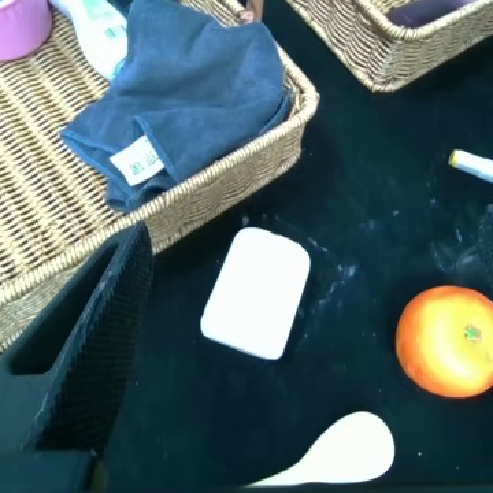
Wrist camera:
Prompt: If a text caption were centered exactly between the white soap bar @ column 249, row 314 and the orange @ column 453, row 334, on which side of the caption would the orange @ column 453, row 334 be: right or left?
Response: right

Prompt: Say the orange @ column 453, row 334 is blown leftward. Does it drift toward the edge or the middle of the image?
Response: the middle

